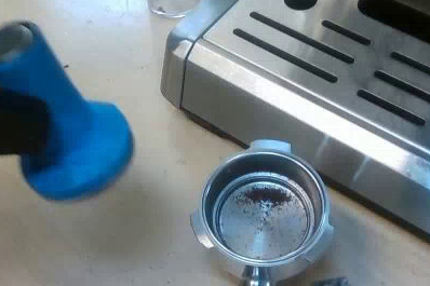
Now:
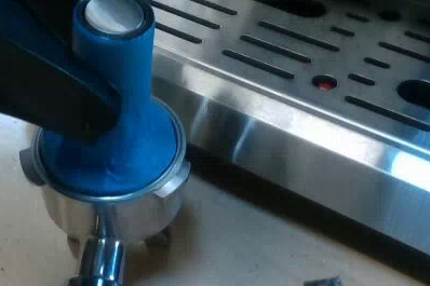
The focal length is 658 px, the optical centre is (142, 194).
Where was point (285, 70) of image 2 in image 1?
[417, 115]
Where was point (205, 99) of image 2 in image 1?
[341, 144]
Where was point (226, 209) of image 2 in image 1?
[355, 226]
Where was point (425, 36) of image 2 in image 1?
out of view
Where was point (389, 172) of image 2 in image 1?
out of view
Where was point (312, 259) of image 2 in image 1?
out of view
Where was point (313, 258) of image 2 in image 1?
out of view
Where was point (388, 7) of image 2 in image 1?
out of view
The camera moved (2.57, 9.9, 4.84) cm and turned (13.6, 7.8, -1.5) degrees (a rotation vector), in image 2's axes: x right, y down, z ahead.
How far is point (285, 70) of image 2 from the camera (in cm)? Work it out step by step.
In image 1: (417, 115)
Lens distortion: small
Corrected for the turn = (417, 115) rotated by (-13.6, -7.8, 1.5) degrees = (317, 278)
Shift in y = 278 - 70 = 208 px
Pixels from centre = 278 - 194 = 84 px
Depth = (focal length * move down - pixels from centre * move ahead) / shift = (658 * 9.9 - 84 * 4.84) / 208 = (6514.2 - 406.56) / 208 = 6107.64 / 208 = 29.4 cm
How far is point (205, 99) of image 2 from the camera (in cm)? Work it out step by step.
In image 1: (341, 144)
Lens distortion: small
Corrected for the turn = (341, 144) rotated by (-13.6, -7.8, 1.5) degrees = (247, 305)
Shift in y = 305 - 99 = 206 px
Pixels from centre = 305 - 194 = 111 px
Depth = (focal length * move down - pixels from centre * move ahead) / shift = (658 * 9.9 - 111 * 4.84) / 206 = (6514.2 - 537.24) / 206 = 5976.96 / 206 = 29.0 cm
